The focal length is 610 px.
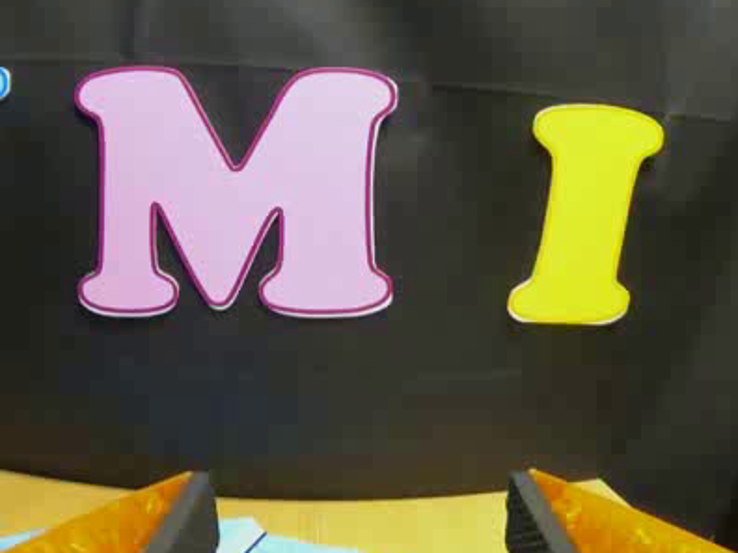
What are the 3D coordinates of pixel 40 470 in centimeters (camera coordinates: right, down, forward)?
(-48.1, 34.0, 75.2)

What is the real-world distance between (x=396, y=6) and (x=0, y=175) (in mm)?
521

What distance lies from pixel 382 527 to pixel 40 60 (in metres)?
0.778

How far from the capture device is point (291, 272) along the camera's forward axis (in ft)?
2.204

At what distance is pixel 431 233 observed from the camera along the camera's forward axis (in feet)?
2.254

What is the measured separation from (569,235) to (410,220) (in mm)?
200

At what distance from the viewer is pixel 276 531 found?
2.296 ft

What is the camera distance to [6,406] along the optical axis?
69.8 centimetres

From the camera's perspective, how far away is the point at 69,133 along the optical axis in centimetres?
60.1

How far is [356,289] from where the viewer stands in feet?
2.254

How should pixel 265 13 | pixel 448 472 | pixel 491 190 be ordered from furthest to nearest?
pixel 448 472
pixel 491 190
pixel 265 13

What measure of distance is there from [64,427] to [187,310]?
0.287m

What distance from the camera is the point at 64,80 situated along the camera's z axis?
589mm

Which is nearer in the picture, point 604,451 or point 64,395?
point 64,395

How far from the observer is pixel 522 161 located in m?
0.680

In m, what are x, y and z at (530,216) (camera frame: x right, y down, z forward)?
(0.194, -0.079, 0.697)

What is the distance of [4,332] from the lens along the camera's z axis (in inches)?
25.74

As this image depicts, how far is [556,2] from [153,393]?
2.471 ft

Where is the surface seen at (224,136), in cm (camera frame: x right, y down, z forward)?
(-16.0, -17.3, 63.0)

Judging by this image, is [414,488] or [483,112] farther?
[414,488]

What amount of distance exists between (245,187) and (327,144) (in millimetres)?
105

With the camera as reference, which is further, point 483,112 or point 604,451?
point 604,451

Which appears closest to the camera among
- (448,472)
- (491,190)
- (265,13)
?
(265,13)
